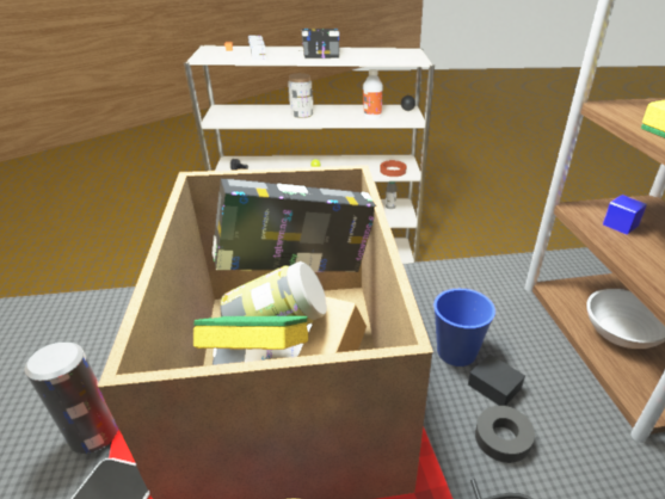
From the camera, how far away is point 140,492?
531mm

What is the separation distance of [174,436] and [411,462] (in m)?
0.230

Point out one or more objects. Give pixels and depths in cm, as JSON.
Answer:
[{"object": "bowl", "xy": [625, 319], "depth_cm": 71.1}, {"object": "block", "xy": [496, 380], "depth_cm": 61.3}]

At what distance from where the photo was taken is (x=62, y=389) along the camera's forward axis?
0.523 meters

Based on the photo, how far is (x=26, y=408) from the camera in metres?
0.649

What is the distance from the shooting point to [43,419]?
633 millimetres

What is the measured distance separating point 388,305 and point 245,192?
20.2 cm

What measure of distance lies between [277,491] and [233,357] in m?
0.192

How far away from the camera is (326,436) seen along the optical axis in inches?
17.47

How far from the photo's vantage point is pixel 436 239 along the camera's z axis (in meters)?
2.216

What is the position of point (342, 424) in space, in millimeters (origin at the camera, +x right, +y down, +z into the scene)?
(10, 159, 436)

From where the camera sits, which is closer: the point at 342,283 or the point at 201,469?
the point at 201,469

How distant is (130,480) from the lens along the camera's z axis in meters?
0.544

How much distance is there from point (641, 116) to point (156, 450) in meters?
0.658

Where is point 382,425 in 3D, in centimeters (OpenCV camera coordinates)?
(4.8, 16.5, 44.3)

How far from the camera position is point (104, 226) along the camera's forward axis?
2388 millimetres
